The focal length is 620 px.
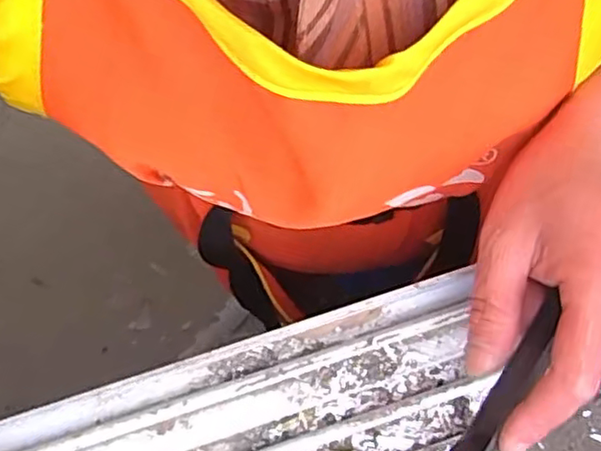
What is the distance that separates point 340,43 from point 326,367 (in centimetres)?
15.7

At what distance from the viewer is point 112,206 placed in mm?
1470

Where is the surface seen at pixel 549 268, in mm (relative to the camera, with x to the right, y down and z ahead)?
(96, 16, 225)

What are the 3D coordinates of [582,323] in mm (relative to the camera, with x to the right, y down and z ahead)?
(99, 35, 205)

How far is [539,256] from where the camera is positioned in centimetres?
23.0

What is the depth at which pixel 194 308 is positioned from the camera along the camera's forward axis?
1336mm

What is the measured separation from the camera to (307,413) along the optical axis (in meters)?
0.299

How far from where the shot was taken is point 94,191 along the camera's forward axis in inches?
58.90

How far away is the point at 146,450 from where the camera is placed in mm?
306

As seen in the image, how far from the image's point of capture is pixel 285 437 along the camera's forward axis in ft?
0.984

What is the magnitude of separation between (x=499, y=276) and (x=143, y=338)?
115.9cm

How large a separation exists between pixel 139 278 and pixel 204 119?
118.7 centimetres

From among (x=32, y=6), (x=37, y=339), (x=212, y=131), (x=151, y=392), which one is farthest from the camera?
(x=37, y=339)

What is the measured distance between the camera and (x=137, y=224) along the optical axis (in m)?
1.445

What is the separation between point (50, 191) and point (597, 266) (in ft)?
4.739

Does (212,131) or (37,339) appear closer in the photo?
(212,131)

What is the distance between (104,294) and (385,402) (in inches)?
45.26

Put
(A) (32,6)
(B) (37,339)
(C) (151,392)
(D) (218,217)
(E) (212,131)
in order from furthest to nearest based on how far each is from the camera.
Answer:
(B) (37,339)
(D) (218,217)
(C) (151,392)
(E) (212,131)
(A) (32,6)

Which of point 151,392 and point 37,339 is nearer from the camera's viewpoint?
point 151,392

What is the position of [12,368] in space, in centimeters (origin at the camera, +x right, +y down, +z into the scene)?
(-53.1, 27.3, 130.6)

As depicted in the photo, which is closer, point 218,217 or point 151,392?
point 151,392

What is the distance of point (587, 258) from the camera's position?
0.211 meters

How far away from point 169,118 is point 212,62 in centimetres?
4.1
